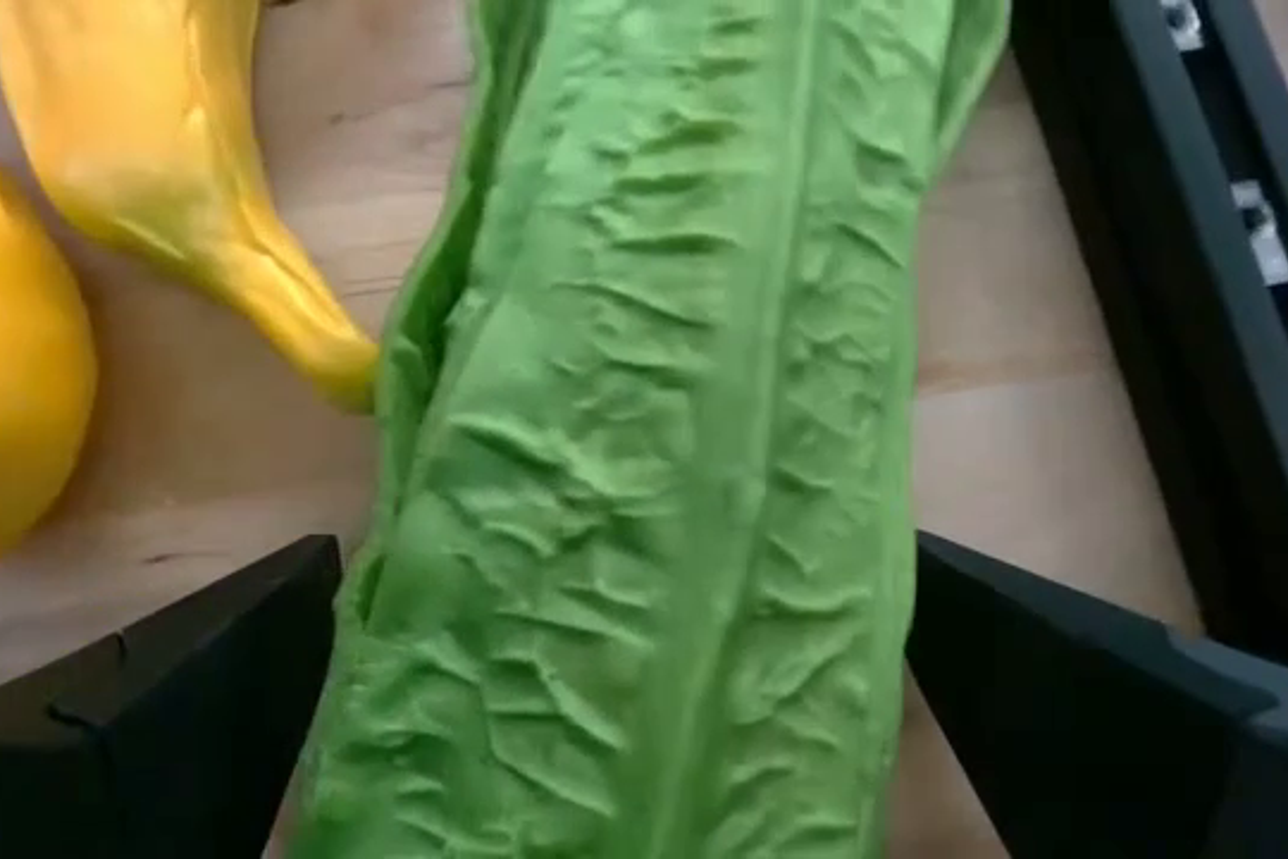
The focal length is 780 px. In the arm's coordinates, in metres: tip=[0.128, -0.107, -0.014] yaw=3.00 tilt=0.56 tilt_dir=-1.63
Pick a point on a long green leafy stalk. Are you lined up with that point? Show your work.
Long green leafy stalk: at (680, 430)
Spot straight below the gripper: (626, 561)
Gap right in the image: about 0.004 m
Gap up in the image: about 0.011 m
Image right, in the arm's axes = (cos(yaw), sin(yaw)) = (cos(3.00), sin(3.00)) = (-0.990, 0.141)
Image up, in the arm's axes = (-sin(yaw), cos(yaw)) = (-0.141, -0.990)
Move = gap right * image right + gap up * image up = 0.004 * (-0.990, 0.141) + 0.011 * (-0.141, -0.990) = (-0.006, -0.010) m
Goal = tip + move = (0.128, -0.107) + (-0.006, -0.010) = (0.122, -0.117) m
Length of the move = sqrt((-0.006)^2 + (-0.010)^2) = 0.012 m
Lined up (within 0.02 m)? 0.012 < 0.02, so yes
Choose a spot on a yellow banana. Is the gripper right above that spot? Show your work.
Yellow banana: at (182, 168)
Spot straight below the gripper: (626, 561)
Gap right in the image: about -0.059 m
Gap up in the image: about 0.049 m
Image right, in the arm's axes = (cos(yaw), sin(yaw)) = (cos(3.00), sin(3.00)) = (-0.990, 0.141)
Image up, in the arm's axes = (-sin(yaw), cos(yaw)) = (-0.141, -0.990)
Move = gap right * image right + gap up * image up = -0.059 * (-0.990, 0.141) + 0.049 * (-0.141, -0.990) = (0.052, -0.057) m
Goal = tip + move = (0.128, -0.107) + (0.052, -0.057) = (0.180, -0.164) m
Length of the move = sqrt(0.052^2 + (-0.057)^2) = 0.077 m
Lined up (within 0.02 m)? 0.077 >= 0.02, so no
